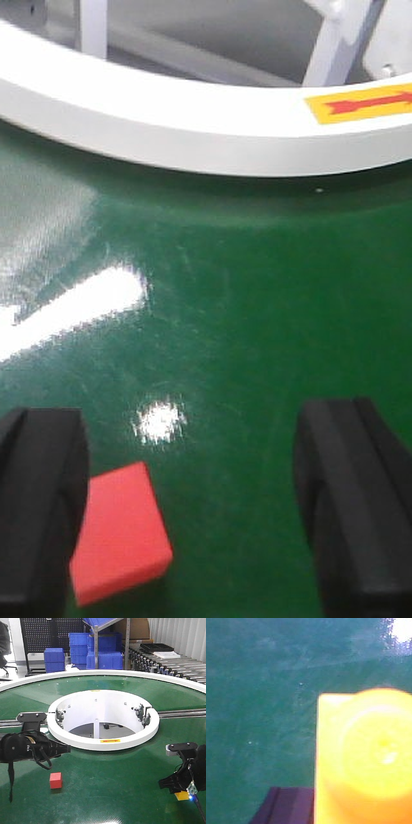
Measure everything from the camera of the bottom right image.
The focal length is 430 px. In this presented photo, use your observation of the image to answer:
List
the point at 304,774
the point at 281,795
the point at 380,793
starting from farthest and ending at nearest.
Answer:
the point at 304,774
the point at 281,795
the point at 380,793

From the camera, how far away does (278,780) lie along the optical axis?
0.266 metres

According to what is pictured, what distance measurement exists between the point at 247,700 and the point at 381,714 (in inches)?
6.65

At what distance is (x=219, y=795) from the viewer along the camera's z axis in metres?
0.234

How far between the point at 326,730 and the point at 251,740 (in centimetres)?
15.8

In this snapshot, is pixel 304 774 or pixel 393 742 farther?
pixel 304 774

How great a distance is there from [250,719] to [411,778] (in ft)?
0.561

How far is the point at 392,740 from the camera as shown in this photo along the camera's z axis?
0.083 meters

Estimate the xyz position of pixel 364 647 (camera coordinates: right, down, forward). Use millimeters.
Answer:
(32, -43, 248)

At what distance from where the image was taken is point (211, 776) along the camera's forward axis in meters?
0.227

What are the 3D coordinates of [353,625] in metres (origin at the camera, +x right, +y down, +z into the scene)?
(0.027, -0.057, 0.253)

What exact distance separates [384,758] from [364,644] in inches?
6.87

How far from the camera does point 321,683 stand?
0.809 feet

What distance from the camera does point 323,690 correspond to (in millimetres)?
253

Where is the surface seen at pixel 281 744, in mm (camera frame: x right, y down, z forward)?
(-16, 14, 255)

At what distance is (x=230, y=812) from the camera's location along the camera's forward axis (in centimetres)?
24.0

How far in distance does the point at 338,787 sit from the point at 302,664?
16.7 cm

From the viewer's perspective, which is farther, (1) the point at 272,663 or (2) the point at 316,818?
(1) the point at 272,663

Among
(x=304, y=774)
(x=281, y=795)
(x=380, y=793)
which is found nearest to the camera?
(x=380, y=793)

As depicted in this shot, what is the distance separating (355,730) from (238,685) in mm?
174

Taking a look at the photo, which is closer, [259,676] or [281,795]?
[281,795]

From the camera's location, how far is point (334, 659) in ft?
0.791

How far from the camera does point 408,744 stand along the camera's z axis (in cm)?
8.3
